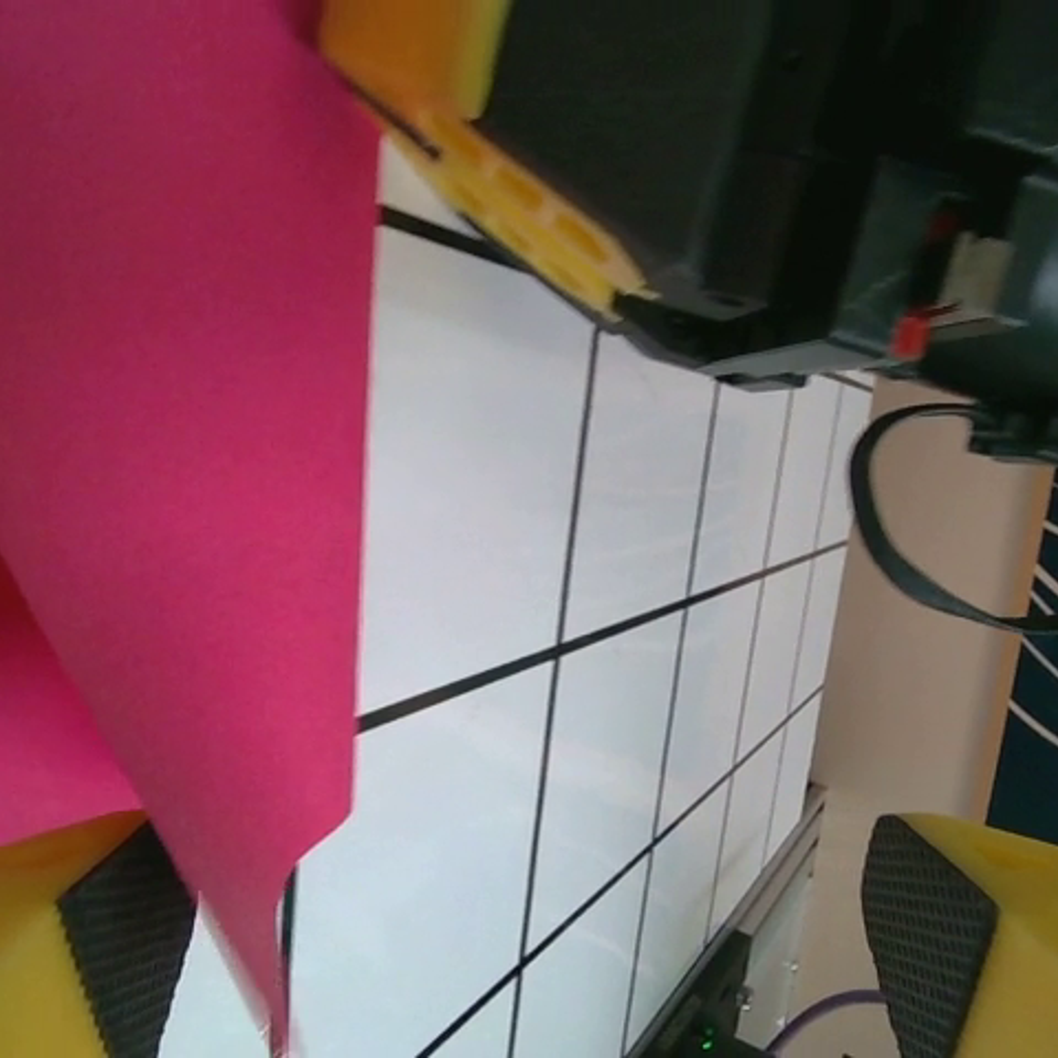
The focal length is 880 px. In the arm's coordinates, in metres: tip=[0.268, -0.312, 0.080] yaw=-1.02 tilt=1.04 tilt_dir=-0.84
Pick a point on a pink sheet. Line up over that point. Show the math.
Pink sheet: at (111, 197)
Spot straight below the gripper: (119, 691)
Gap right in the image ≈ 0.010 m
Gap up in the image ≈ 0.069 m
Image right, in the arm's axes = (cos(yaw), sin(yaw)) = (cos(-1.02), sin(-1.02)) = (0.523, -0.852)
Image up, in the arm's axes = (-sin(yaw), cos(yaw)) = (0.852, 0.523)
Move = gap right · image right + gap up · image up = 0.010 · (0.523, -0.852) + 0.069 · (0.852, 0.523) = (0.064, 0.028) m
Goal = tip + move = (0.268, -0.312) + (0.064, 0.028) = (0.332, -0.284) m
Distance to move = √(0.064² + 0.028²) = 0.070 m
Lined up before moving (within 0.02 m)? 0.070 ≥ 0.02, so no
